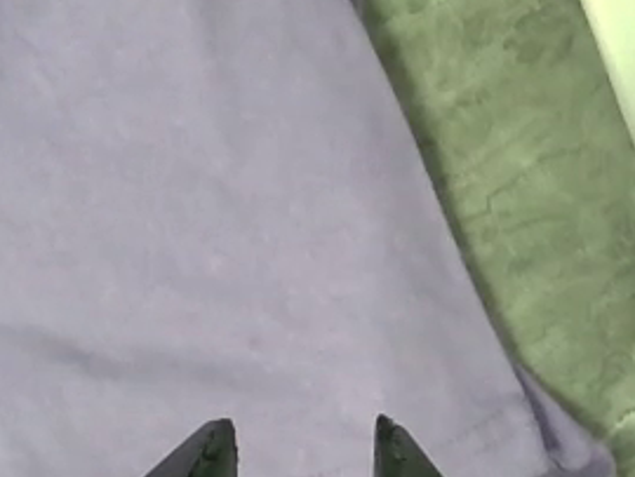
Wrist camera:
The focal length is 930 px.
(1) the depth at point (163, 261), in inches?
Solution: 9.9 inches, roughly.
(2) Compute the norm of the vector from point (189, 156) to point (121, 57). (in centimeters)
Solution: Best guess: 3.0 centimeters.
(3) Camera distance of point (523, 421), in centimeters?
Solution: Somewhere near 24.2 centimeters.
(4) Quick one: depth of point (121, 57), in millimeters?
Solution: The depth is 242 millimeters.
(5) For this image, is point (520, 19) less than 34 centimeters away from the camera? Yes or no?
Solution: yes
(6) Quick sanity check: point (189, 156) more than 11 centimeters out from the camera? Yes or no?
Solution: yes
